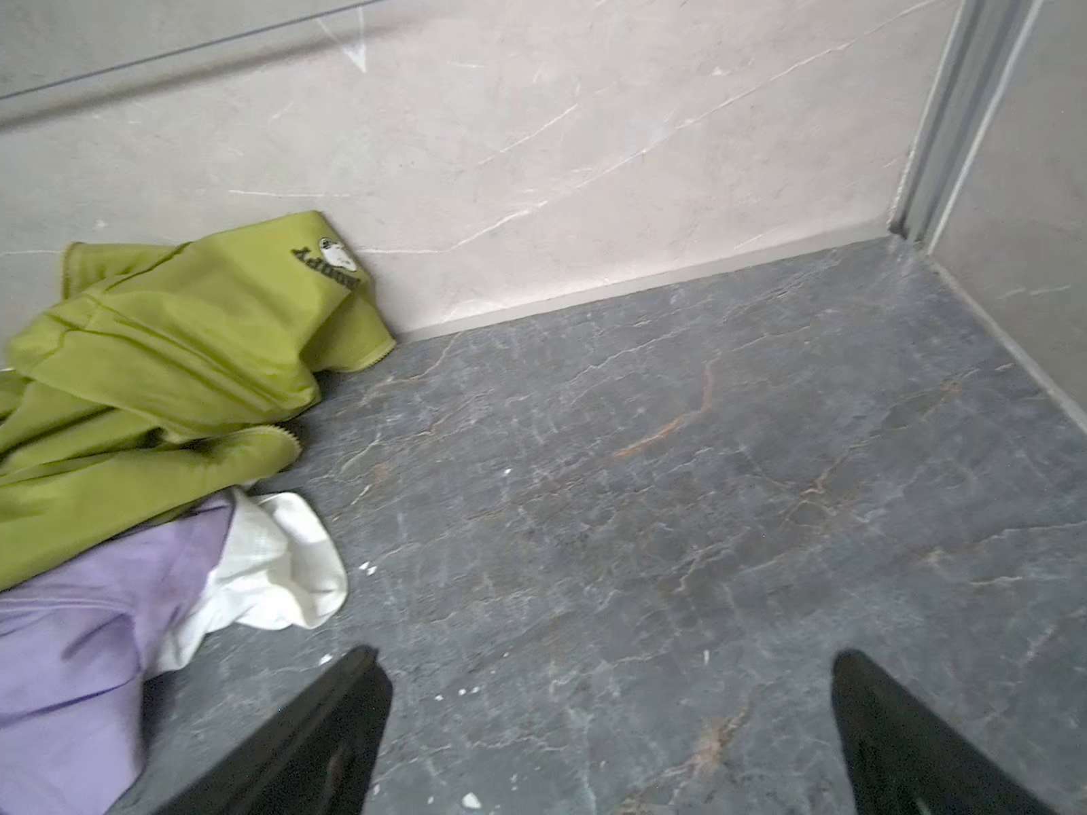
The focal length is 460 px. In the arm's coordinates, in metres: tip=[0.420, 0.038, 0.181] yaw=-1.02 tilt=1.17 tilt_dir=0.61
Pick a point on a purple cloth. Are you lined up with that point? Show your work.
Purple cloth: pixel (76, 629)
Where the gripper would land, going straight down: (659, 753)
Offset right in the picture: about -0.313 m
Offset up in the picture: about 0.055 m
Picture right, in the arm's axes = (cos(yaw), sin(yaw)) = (cos(-1.02), sin(-1.02)) = (0.523, -0.852)
Picture up, in the arm's axes = (-sin(yaw), cos(yaw)) = (0.852, 0.523)
Move = offset right * picture right + offset up * picture up = -0.313 * (0.523, -0.852) + 0.055 * (0.852, 0.523) = (-0.117, 0.295) m
New position = tip + move = (0.420, 0.038) + (-0.117, 0.295) = (0.303, 0.333) m
Distance to move = sqrt((-0.117)^2 + 0.295^2) = 0.317 m
Lined up (within 0.02 m)? 0.317 >= 0.02, so no
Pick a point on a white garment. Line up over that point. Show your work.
White garment: pixel (276, 581)
Where the gripper would land, going straight down: (659, 753)
Offset right in the picture: about -0.223 m
Offset up in the picture: about 0.083 m
Picture right, in the arm's axes = (cos(yaw), sin(yaw)) = (cos(-1.02), sin(-1.02)) = (0.523, -0.852)
Picture up, in the arm's axes = (-sin(yaw), cos(yaw)) = (0.852, 0.523)
Move = offset right * picture right + offset up * picture up = -0.223 * (0.523, -0.852) + 0.083 * (0.852, 0.523) = (-0.046, 0.233) m
New position = tip + move = (0.420, 0.038) + (-0.046, 0.233) = (0.374, 0.271) m
Distance to move = sqrt((-0.046)^2 + 0.233^2) = 0.237 m
Lined up to begin with (within 0.02 m)? 0.237 >= 0.02, so no
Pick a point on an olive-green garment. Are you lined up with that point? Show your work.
Olive-green garment: pixel (185, 341)
Where the gripper would land, going straight down: (659, 753)
Offset right in the picture: about -0.304 m
Offset up in the picture: about 0.220 m
Picture right, in the arm's axes = (cos(yaw), sin(yaw)) = (cos(-1.02), sin(-1.02)) = (0.523, -0.852)
Picture up, in the arm's axes = (-sin(yaw), cos(yaw)) = (0.852, 0.523)
Move = offset right * picture right + offset up * picture up = -0.304 * (0.523, -0.852) + 0.220 * (0.852, 0.523) = (0.028, 0.374) m
New position = tip + move = (0.420, 0.038) + (0.028, 0.374) = (0.448, 0.412) m
Distance to move = sqrt(0.028^2 + 0.374^2) = 0.375 m
Lined up (within 0.02 m)? 0.375 >= 0.02, so no
